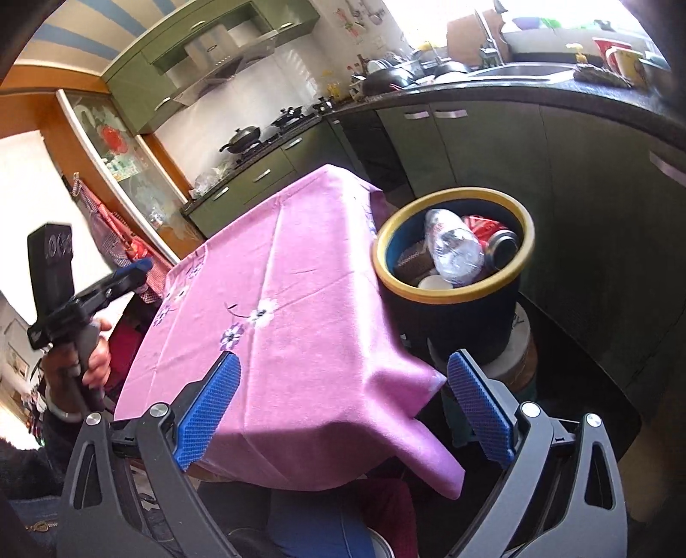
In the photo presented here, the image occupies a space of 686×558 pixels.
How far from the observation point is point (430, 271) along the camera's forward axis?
0.35 metres

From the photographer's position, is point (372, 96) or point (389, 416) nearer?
point (389, 416)

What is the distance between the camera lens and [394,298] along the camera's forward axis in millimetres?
311

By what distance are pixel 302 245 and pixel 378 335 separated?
0.701ft

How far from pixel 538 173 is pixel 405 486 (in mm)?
660

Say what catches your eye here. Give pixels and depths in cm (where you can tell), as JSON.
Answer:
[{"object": "white cup", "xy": [433, 283]}, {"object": "clear plastic bottle", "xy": [456, 251]}, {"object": "round stool", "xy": [520, 351], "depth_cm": 39.0}, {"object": "red can", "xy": [490, 229], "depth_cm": 31.9}, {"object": "pink flowered cloth", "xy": [299, 274], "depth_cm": 34.9}, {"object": "stove", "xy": [250, 153], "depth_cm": 181.3}]

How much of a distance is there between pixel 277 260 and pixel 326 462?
0.30 m

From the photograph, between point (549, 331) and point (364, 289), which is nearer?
point (364, 289)

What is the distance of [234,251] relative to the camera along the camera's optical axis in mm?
564

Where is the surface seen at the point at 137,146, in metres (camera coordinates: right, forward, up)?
(-1.573, 1.383, 1.068)

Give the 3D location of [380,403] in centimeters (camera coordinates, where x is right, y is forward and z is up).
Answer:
(3.3, 20.3, -10.0)

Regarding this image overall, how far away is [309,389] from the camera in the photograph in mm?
216

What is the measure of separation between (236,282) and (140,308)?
66.50 inches

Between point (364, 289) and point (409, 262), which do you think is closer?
point (364, 289)

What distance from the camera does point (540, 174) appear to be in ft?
1.33

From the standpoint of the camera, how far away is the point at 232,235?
640 mm

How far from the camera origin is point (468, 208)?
364mm

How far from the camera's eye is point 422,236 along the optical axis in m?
0.43
